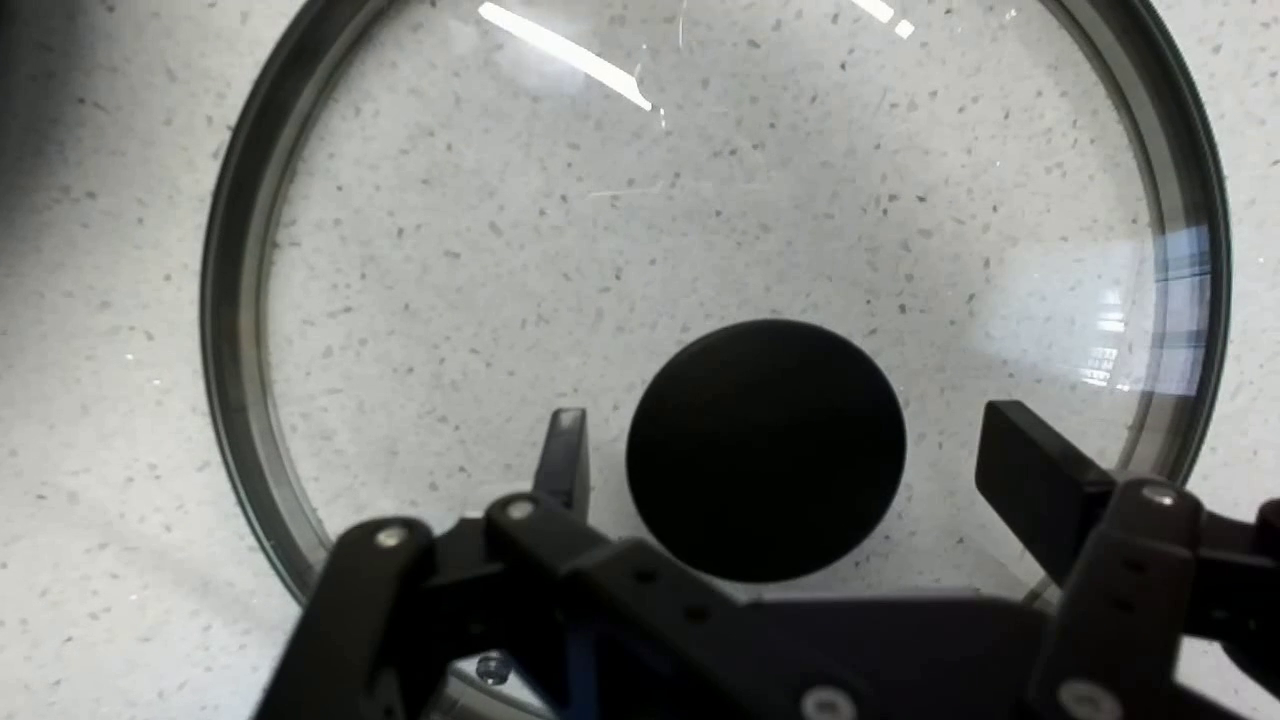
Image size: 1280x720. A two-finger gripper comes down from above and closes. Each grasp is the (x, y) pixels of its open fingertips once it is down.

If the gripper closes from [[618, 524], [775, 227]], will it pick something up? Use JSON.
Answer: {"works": true}

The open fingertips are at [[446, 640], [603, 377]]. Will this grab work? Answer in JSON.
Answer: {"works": false, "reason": "finger_hits_object"}

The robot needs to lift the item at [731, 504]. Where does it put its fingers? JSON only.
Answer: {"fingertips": [[598, 481], [892, 330]]}

